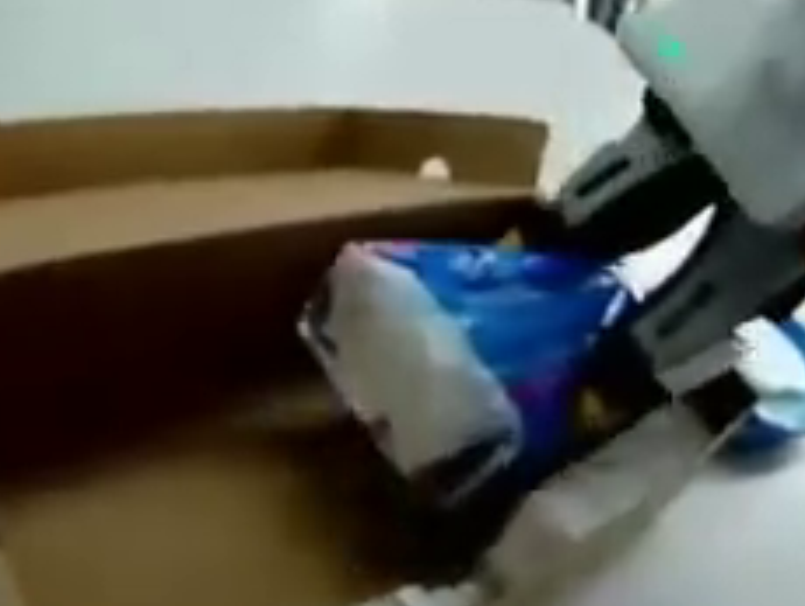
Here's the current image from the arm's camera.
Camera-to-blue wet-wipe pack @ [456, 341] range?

about 0.24 metres

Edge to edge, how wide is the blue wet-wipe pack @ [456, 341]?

about 0.10 metres

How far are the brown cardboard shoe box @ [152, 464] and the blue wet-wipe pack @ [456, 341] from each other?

about 0.13 metres

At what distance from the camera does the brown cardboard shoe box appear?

about 0.27 metres

